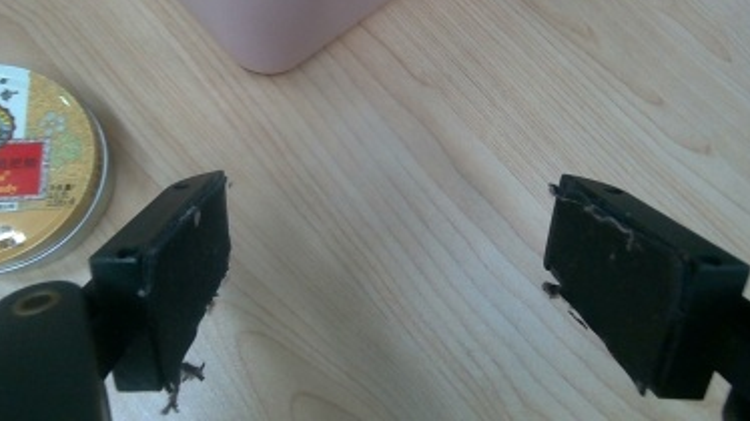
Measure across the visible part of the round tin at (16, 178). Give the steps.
True span ~ 6.7 cm
Edge pixels: (16, 69), (16, 267)
Span in pixels = 267 - 69 = 198 px
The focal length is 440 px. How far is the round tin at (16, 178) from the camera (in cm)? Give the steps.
Distance from the camera = focal length * true span / span in pixels = 440 * 6.7 / 198 = 14.9 cm
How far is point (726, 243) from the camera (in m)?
0.206
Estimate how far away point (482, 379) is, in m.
0.169
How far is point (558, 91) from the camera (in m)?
0.212
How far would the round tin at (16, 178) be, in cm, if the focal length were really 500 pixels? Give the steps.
Distance from the camera = focal length * true span / span in pixels = 500 * 6.7 / 198 = 16.9 cm
